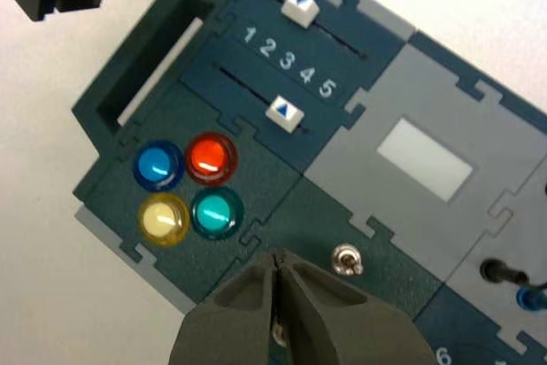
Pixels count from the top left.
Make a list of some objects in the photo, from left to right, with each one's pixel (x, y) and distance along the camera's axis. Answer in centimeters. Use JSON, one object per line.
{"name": "blue push button", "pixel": [158, 166], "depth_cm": 23.0}
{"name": "yellow push button", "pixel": [164, 220], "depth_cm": 22.8}
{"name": "red push button", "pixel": [211, 158], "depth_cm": 22.6}
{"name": "green push button", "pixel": [213, 213], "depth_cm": 22.3}
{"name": "black plastic part", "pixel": [492, 270], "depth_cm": 20.3}

